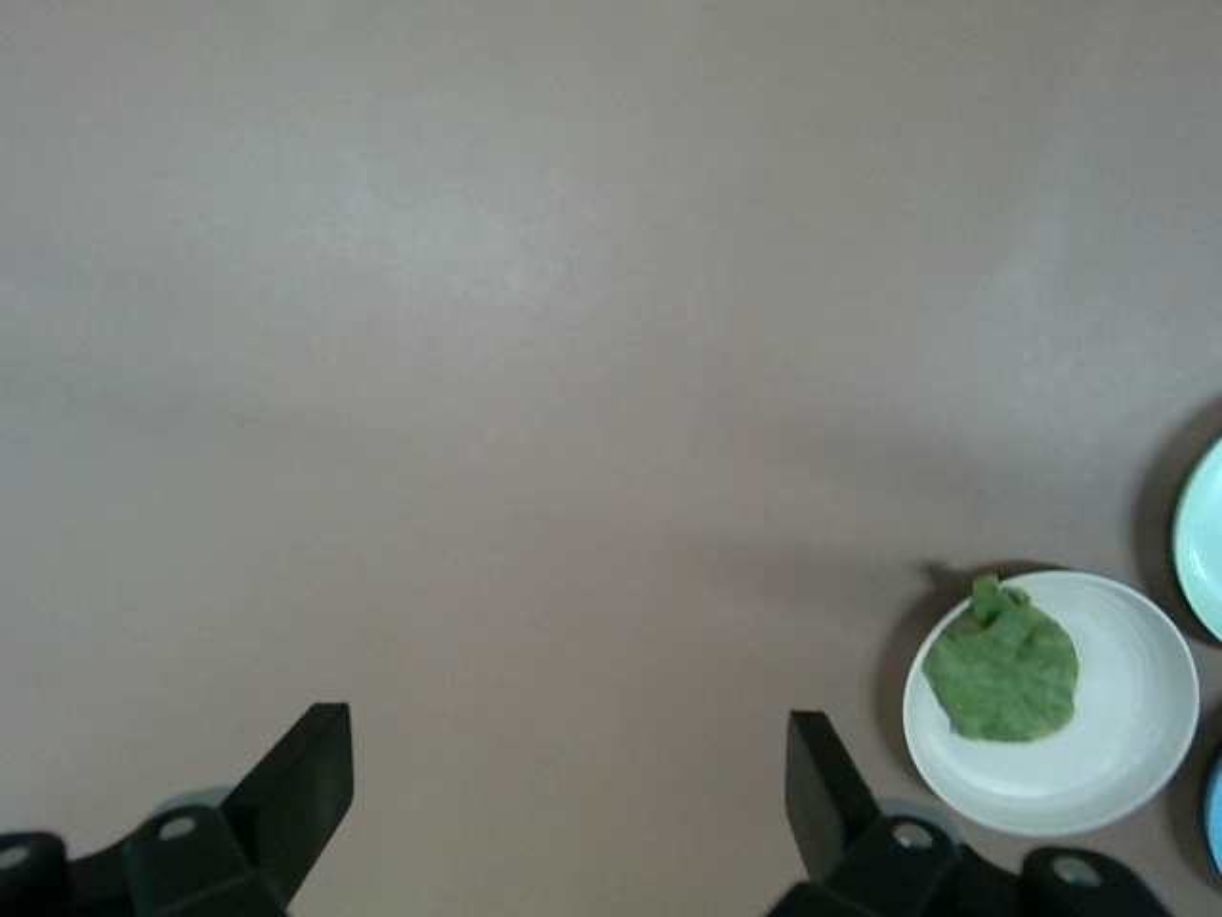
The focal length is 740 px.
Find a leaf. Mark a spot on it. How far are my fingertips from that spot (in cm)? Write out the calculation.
Where the fingertips would meet: at (570, 746), depth ≈ 16.4 cm
Leaf: at (999, 669), depth ≈ 51.5 cm
Ahead = object depth - fingertip depth = 51.5 - 16.4 = 35.1 cm
Right of the fingertips ≈ 27.8 cm
Down from the fingertips ≈ 8.0 cm
Distance = √(ahead² + right² + down²) = √(35.1² + 27.8² + 8.0²) = 45.5 cm
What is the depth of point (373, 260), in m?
0.524
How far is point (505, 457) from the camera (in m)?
0.540
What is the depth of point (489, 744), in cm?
57.9
